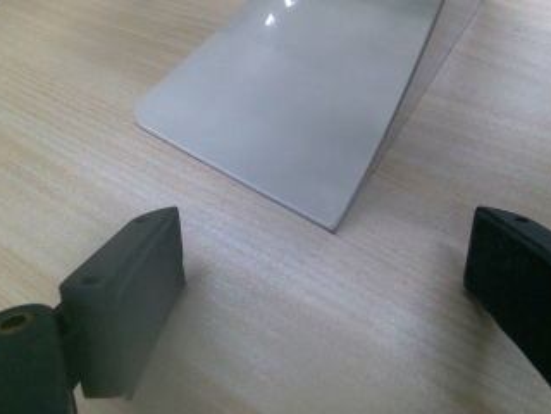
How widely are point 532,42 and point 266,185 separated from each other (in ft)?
0.412

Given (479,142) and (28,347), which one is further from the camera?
(479,142)

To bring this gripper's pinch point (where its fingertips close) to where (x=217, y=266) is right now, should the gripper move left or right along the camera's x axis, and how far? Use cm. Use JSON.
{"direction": "left", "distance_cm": 3.0}

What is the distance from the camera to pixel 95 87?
0.145 meters

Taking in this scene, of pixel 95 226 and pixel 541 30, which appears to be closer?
pixel 95 226

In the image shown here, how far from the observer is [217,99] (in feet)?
0.456

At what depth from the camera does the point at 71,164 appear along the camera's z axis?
127mm

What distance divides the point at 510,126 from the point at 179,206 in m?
0.115

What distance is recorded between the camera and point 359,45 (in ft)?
0.493

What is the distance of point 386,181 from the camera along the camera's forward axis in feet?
0.388

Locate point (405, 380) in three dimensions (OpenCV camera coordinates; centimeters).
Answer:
(3.2, 4.3, 9.0)

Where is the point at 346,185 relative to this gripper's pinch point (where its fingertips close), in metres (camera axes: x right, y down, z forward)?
(0.009, -0.013, 0.006)

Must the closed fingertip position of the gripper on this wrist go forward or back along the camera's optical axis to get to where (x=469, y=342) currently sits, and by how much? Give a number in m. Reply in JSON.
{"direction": "back", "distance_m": 0.018}

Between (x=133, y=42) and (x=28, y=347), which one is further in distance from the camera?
(x=133, y=42)

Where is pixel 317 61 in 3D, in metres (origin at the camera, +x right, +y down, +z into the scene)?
(0.017, -0.057, 0.147)

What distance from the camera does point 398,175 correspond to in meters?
0.119

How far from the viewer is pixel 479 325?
96 millimetres

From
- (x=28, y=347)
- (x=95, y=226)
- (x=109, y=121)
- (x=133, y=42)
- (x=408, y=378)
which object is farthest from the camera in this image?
(x=133, y=42)

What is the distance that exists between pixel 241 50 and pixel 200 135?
45 mm

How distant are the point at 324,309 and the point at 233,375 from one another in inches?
1.12

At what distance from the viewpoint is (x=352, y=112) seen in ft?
0.437

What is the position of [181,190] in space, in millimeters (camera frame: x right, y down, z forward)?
(-30, -5, 120)

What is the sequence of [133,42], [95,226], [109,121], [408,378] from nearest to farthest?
[408,378] < [95,226] < [109,121] < [133,42]

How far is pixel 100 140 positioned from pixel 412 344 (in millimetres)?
118

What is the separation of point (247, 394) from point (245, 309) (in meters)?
0.021

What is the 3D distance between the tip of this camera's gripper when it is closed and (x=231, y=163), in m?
0.037

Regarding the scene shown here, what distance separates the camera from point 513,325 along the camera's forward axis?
0.074m
